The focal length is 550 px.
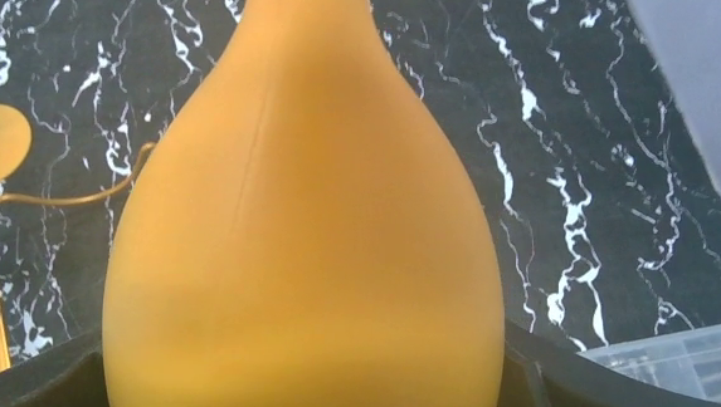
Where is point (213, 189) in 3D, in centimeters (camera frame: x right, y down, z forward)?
(-2.1, -0.2, 7.8)

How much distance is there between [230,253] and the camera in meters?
0.076

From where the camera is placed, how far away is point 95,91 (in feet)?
1.423

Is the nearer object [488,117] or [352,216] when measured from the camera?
[352,216]

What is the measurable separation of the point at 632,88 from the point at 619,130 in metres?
0.041

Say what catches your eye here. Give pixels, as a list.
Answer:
- yellow-orange wine glass (303, 288)

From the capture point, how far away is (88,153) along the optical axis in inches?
16.14

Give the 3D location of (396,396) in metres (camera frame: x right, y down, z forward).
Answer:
(0.005, 0.028, 0.079)

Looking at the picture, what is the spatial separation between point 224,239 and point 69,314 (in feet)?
1.128

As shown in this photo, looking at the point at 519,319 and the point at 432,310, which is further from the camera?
the point at 519,319

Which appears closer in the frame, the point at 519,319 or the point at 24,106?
the point at 519,319

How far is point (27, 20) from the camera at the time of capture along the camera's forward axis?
461mm

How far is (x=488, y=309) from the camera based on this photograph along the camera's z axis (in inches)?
3.60

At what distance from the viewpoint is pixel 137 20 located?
46.4cm

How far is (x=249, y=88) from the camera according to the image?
0.263 feet

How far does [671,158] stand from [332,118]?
41.4cm

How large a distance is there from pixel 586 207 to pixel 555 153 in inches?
1.85

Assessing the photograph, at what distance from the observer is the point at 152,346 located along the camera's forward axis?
0.078m
